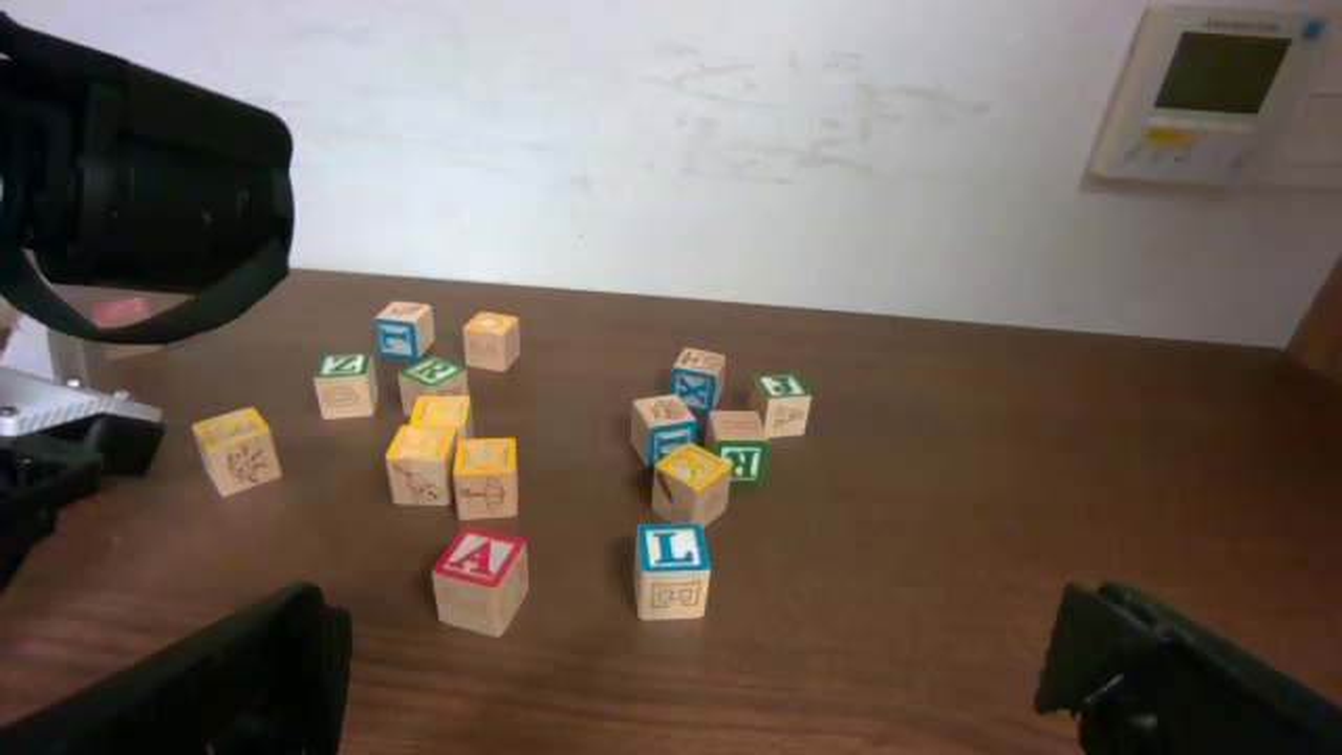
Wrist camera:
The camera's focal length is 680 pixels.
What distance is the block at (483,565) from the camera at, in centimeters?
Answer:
28.5cm.
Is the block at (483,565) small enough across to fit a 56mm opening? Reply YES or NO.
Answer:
YES.
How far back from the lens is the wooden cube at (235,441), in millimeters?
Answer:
351mm.
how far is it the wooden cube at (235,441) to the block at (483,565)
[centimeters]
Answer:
16.7cm.
